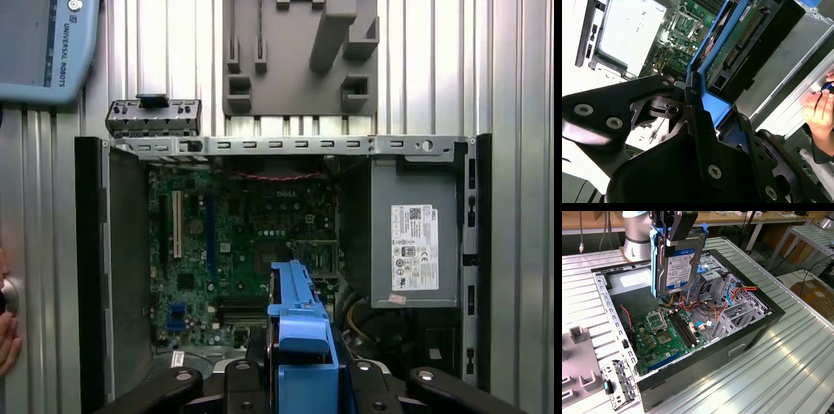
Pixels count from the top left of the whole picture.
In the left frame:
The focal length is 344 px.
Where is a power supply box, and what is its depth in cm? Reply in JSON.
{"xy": [413, 234], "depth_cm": 30.8}
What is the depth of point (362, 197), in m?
0.338
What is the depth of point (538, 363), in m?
0.472
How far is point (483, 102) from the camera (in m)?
0.466
